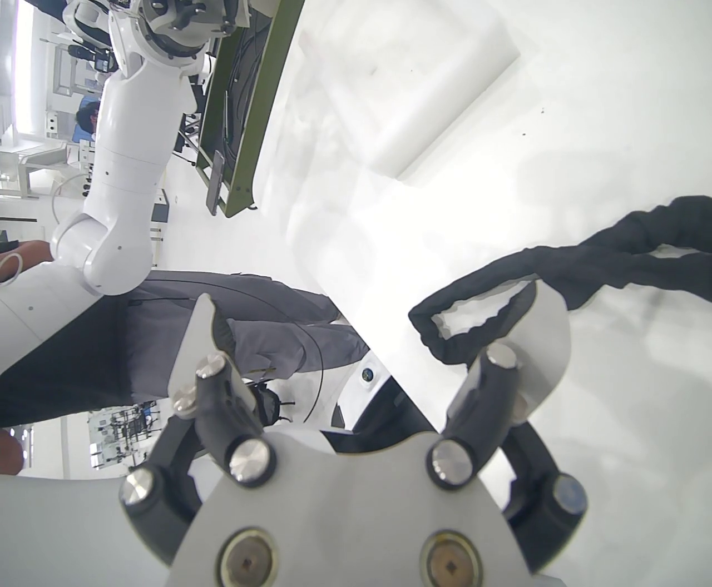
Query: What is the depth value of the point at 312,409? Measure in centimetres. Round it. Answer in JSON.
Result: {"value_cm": 177}
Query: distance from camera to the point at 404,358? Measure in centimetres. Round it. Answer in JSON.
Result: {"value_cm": 32}
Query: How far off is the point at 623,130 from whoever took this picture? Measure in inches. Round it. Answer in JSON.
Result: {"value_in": 7}
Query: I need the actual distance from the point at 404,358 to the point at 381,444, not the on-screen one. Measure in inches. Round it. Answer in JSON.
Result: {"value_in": 28}
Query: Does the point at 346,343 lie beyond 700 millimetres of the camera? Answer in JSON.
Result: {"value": true}
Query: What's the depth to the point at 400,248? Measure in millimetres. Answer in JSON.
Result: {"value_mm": 313}
